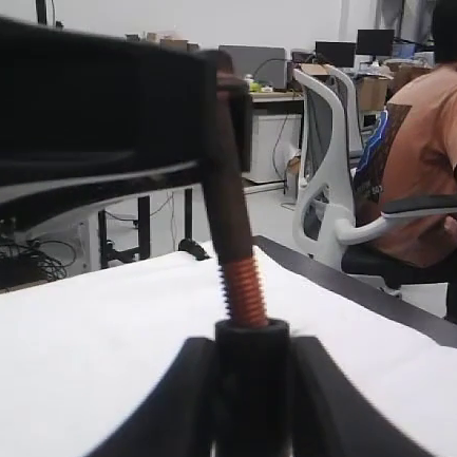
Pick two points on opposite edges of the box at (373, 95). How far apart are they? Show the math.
Physical size ≈ 21.8 cm
Opposite edges: (373, 76), (373, 111)
Apparent size = 111 - 76 = 35 px
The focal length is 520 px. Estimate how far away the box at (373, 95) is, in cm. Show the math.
Distance = focal length · physical size / apparent size = 520 · 21.8 / 35 = 323.9 cm
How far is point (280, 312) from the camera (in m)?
0.654
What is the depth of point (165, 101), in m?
0.106
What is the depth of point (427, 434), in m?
0.458
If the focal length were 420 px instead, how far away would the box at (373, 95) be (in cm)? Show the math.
Distance = focal length · physical size / apparent size = 420 · 21.8 / 35 = 261.6 cm
